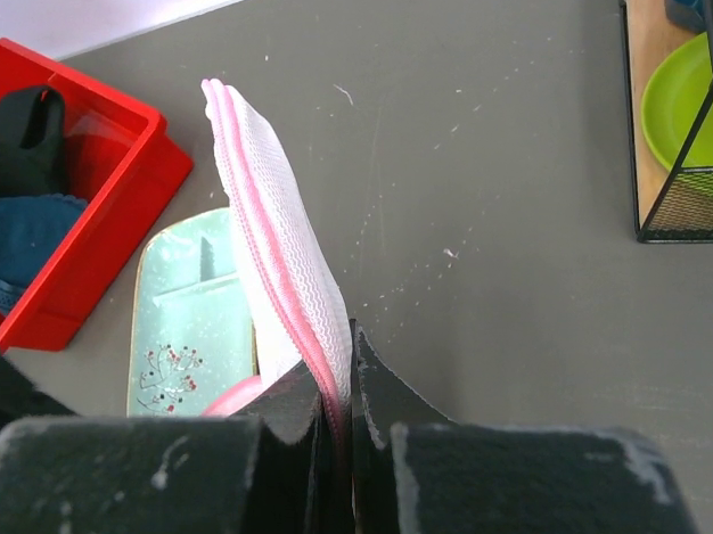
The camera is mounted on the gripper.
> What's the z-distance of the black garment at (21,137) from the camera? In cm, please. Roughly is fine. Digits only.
56
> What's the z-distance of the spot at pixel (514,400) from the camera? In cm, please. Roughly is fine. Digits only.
31
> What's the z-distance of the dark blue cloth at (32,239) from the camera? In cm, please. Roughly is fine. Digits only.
48
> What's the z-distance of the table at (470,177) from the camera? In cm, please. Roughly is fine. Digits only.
38
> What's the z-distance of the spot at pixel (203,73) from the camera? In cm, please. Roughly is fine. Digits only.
57
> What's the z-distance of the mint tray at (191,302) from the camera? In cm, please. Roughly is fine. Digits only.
43
